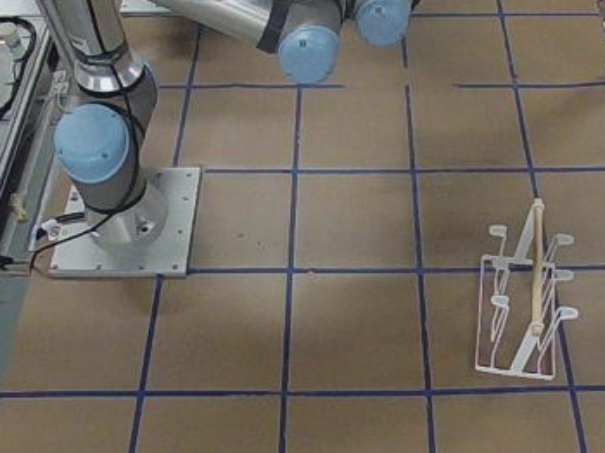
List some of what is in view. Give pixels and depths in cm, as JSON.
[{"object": "white wire cup rack", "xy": [515, 291], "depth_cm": 115.1}]
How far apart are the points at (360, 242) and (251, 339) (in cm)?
28.0
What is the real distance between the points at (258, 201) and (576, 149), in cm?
66.2
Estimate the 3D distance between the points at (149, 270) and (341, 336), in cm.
38.0
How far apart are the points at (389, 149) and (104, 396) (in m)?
0.733
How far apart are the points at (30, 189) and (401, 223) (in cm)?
166.8
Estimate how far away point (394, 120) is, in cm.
136.5
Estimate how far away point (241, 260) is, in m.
1.192
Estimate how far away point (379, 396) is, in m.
1.059
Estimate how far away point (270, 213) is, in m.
1.248
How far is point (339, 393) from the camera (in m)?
1.060
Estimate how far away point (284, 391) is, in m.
1.059
